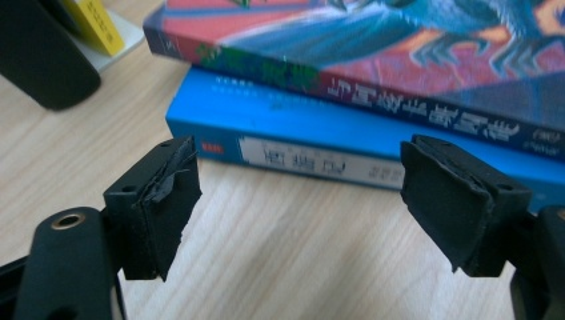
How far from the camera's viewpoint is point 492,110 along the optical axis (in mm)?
100

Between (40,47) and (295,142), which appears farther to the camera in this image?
(40,47)

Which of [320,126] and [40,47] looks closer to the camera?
[320,126]

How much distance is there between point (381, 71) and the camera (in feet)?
0.364

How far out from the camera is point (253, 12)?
131mm

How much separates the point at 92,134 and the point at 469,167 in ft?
0.602

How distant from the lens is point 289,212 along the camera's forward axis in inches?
5.29

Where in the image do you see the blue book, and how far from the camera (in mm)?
(347, 136), 117 mm

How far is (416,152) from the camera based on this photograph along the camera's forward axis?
8.8cm

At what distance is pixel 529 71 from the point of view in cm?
10.6

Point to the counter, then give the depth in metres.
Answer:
[280, 254], 0.126 metres

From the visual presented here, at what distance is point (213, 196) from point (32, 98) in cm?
12.6

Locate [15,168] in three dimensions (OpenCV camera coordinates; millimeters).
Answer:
(-146, 5, 158)

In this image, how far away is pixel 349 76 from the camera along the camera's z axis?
0.369 feet

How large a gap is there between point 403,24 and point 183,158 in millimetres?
105

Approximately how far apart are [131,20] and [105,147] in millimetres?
116

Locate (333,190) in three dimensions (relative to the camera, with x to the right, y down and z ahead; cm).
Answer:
(2.5, 1.5, 13.8)

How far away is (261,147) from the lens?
12.9 centimetres
